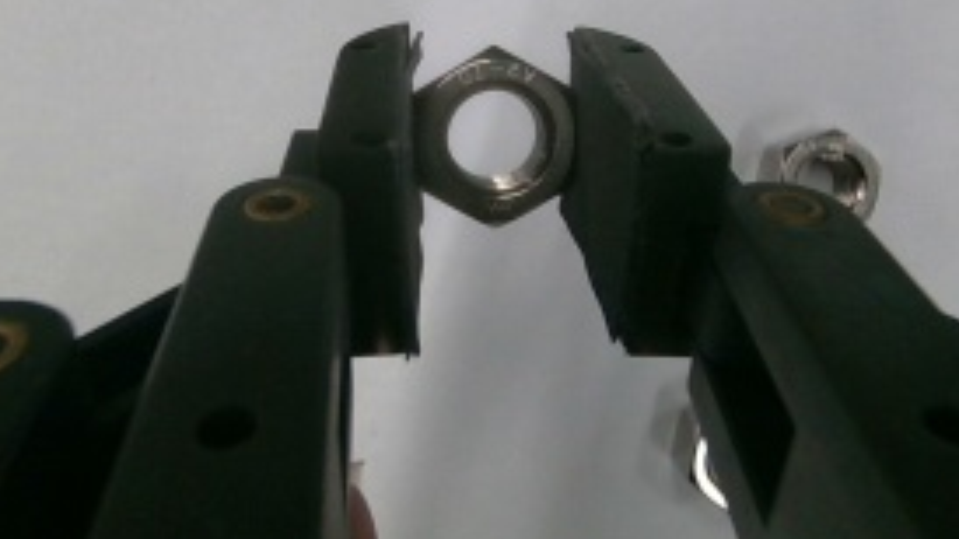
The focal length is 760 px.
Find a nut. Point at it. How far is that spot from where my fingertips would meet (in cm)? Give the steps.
Where the fingertips would meet: at (481, 132), depth: about 10.8 cm
Nut: at (831, 155), depth: about 15.7 cm
Forward = object depth - fingertip depth = 15.7 - 10.8 = 4.9 cm
Right of the fingertips: about 7.5 cm
Down from the fingertips: about 0.3 cm
Straight-line distance = sqrt(forward^2 + right^2 + down^2) = sqrt(4.9^2 + 7.5^2 + 0.3^2) = 9.0 cm
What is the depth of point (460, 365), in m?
0.169
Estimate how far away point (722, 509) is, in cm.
16.6
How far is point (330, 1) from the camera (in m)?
0.169
